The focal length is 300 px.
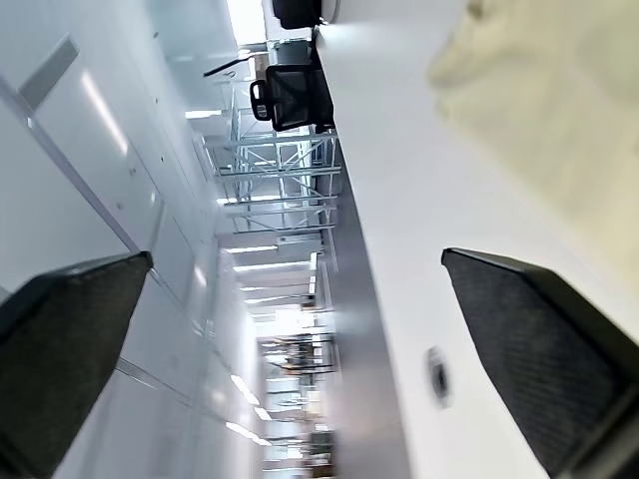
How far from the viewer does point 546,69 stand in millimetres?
187

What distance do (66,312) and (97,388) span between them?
0.023m

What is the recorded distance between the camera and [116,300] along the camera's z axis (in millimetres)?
81

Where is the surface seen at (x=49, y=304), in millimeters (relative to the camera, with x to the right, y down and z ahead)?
(-54, 10, 60)

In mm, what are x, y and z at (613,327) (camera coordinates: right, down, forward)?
(49, 12, 50)

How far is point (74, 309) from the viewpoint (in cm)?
6.6

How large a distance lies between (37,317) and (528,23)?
11.30 inches

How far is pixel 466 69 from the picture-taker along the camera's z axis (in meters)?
0.270

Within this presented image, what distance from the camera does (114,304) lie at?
3.11 inches

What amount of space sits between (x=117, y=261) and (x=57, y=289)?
20mm

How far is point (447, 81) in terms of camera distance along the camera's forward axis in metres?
0.299

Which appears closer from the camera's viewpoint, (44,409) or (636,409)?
(636,409)

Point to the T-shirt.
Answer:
(559,89)

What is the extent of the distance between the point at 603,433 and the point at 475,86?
290 mm

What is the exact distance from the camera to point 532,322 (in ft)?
0.198

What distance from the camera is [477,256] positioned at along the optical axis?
0.081 metres
